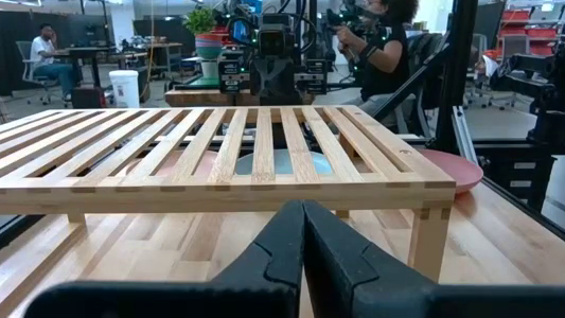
Between the surface at (84, 173) and the wooden worktop at (511, 248), the one that comes first in depth is the surface at (84, 173).
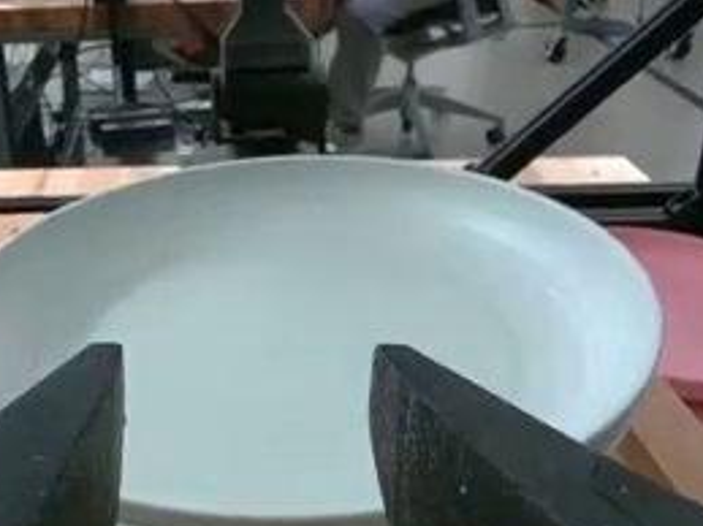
Between the surface at (177, 42) and the surface at (305, 291), the one that comes first in depth is the surface at (305, 291).
